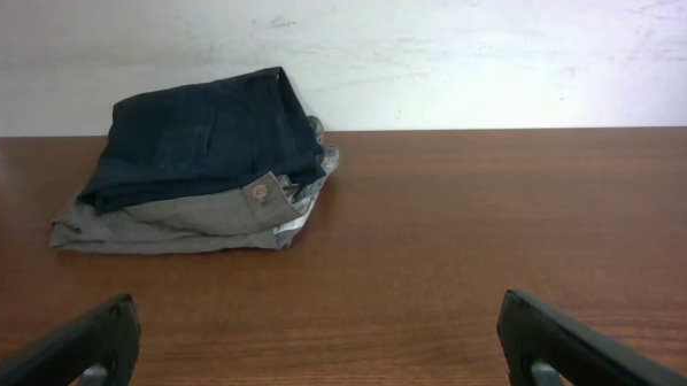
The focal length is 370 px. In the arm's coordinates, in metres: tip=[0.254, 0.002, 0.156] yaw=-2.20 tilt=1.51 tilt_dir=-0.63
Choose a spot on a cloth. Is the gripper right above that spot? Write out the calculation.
Cloth: at (201, 137)
Going straight down, the gripper lands: below the image
Gap right in the image ≈ -0.143 m
Gap up in the image ≈ 0.339 m
Image right, in the arm's axes = (cos(yaw), sin(yaw)) = (cos(-2.20), sin(-2.20)) = (-0.589, -0.808)
Image up, in the arm's axes = (-sin(yaw), cos(yaw)) = (0.808, -0.589)
Move = gap right · image right + gap up · image up = -0.143 · (-0.589, -0.808) + 0.339 · (0.808, -0.589) = (0.358, -0.084) m
New position = tip + move = (0.254, 0.002) + (0.358, -0.084) = (0.612, -0.082) m
Length of the move = √(0.358² + (-0.084)²) = 0.368 m
Lined up (within 0.02 m)? 0.368 ≥ 0.02, so no
